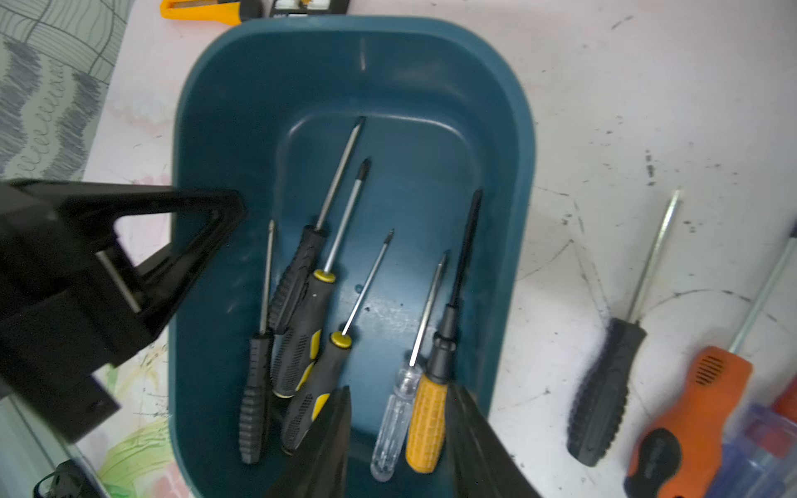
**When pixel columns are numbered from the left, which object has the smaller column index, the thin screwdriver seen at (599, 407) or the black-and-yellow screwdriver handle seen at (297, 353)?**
the black-and-yellow screwdriver handle

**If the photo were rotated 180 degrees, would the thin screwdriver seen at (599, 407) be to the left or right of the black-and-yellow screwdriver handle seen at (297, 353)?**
left

